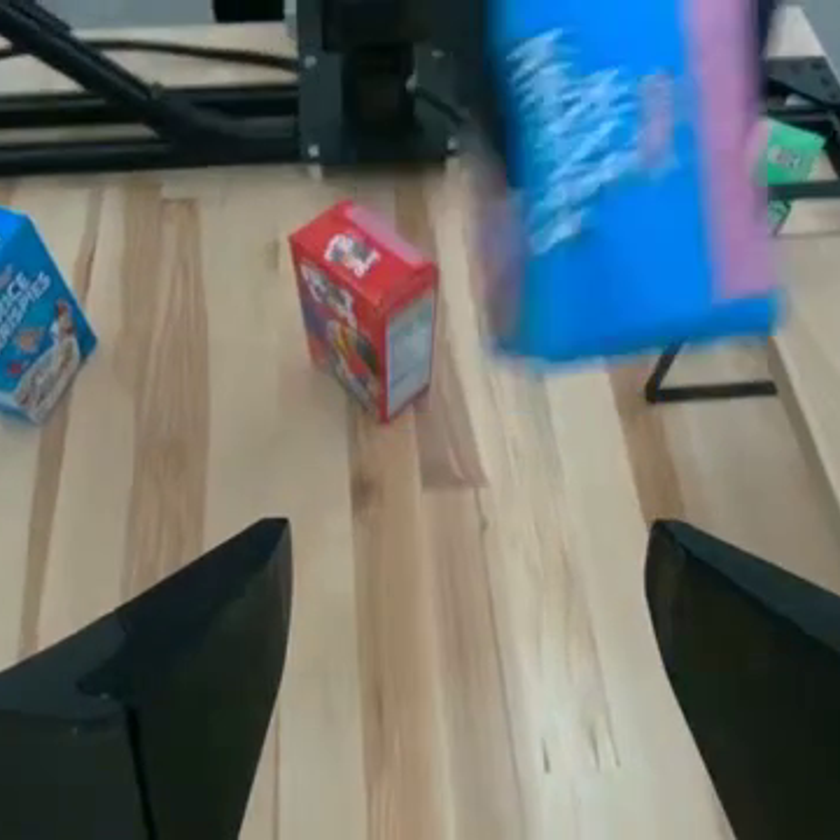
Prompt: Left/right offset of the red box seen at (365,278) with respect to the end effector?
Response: 31 millimetres to the left, roughly.

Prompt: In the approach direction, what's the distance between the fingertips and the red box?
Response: 297 millimetres along the approach axis.

